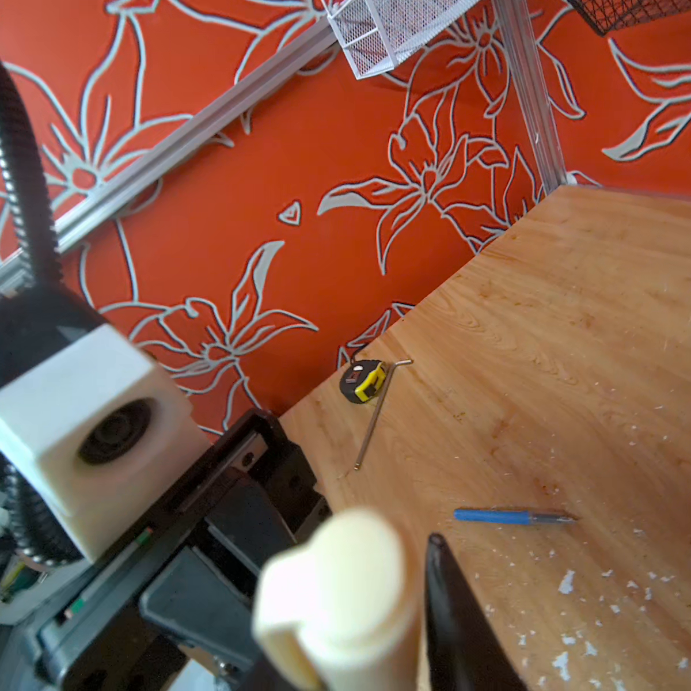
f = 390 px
If the beige cap seen at [339, 598] and the blue pen seen at [509, 516] were towed in a line straight toward the camera, would the beige cap seen at [339, 598] be in front?
Yes
Would the beige cap seen at [339, 598] have to shift left in the image to move horizontally toward the blue pen seen at [509, 516]?
No
If a cord tied at the lens exactly reached the beige cap seen at [339, 598], would it be too short for the blue pen seen at [509, 516]?
Yes
From the camera's view, which side of the beige cap seen at [339, 598] should you push, right or left, to slide it toward the blue pen seen at [509, 516]?
Left
